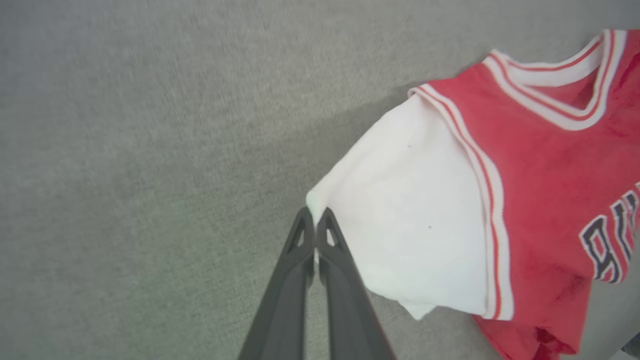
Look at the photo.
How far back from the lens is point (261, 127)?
I'd say 0.165 metres.
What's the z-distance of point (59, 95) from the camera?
The camera is 0.144 metres from point (59, 95).
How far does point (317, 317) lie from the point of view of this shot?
Around 0.158 metres.
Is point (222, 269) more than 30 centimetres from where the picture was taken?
nope
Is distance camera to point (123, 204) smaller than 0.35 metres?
yep
